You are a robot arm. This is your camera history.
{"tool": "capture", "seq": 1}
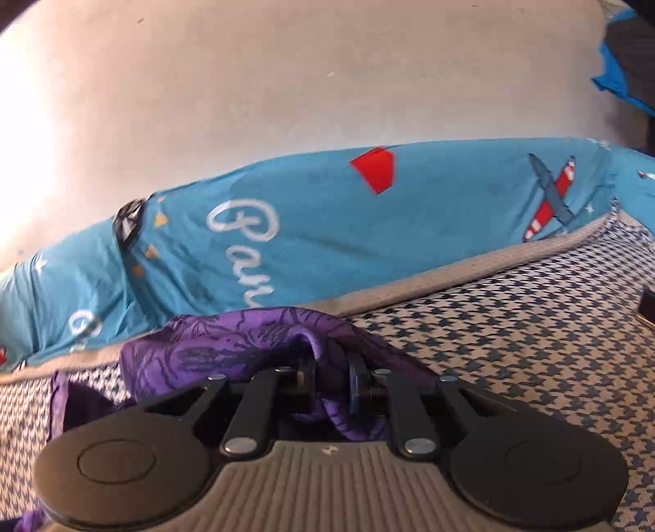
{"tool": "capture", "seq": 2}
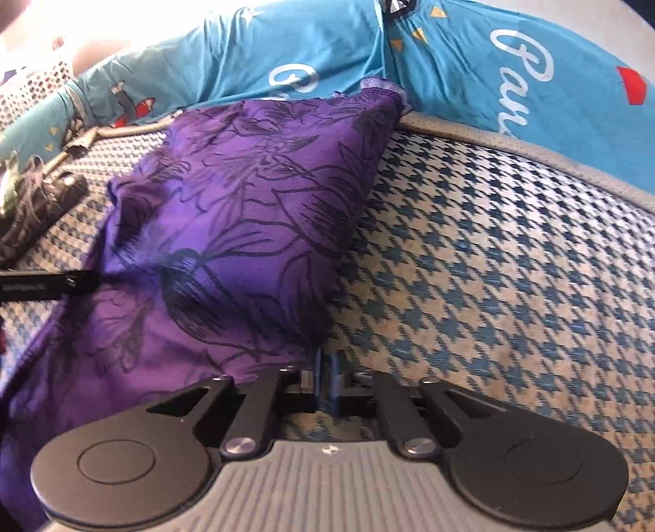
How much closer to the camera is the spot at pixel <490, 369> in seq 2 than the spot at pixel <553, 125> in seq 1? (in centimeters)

26.6 centimeters

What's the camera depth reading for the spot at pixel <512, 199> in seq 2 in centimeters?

22.9 centimeters

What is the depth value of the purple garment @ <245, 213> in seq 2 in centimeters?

17.6 centimeters

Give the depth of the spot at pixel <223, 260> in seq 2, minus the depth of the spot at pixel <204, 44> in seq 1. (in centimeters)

-13.4 centimeters

